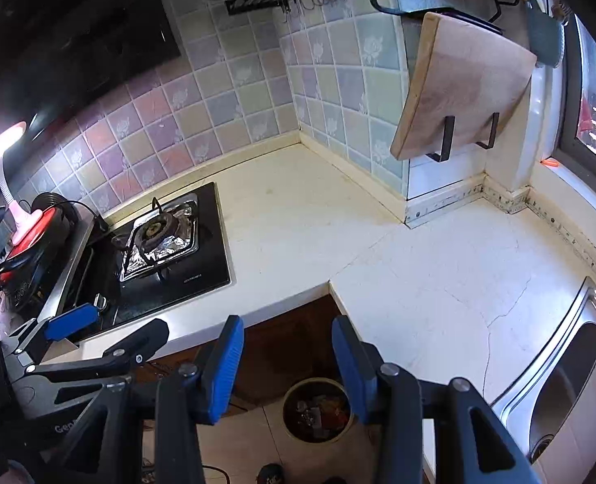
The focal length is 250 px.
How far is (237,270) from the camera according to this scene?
43.7cm

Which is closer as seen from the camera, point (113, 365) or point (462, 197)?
point (113, 365)

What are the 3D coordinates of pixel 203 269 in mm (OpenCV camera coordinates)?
(-177, 51, 447)

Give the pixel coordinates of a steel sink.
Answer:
[565, 367]

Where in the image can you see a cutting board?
(463, 85)

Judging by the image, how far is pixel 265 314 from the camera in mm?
383

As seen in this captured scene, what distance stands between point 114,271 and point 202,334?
1.132 feet

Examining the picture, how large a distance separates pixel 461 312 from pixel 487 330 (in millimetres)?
51

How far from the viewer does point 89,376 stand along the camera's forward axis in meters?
0.076

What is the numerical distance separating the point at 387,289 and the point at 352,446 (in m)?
0.779

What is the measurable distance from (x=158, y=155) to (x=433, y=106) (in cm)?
73.4

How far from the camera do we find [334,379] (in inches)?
30.69

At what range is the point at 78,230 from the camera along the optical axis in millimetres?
573

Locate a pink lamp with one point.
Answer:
[21, 218]

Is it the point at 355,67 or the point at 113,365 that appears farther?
the point at 355,67

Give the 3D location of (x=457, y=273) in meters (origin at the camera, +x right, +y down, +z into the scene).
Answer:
(0.255, 0.047, 0.341)

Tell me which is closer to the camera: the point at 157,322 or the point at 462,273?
the point at 157,322

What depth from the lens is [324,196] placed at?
54.5 centimetres

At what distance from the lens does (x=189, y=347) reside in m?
0.372

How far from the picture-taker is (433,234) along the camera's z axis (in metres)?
0.409
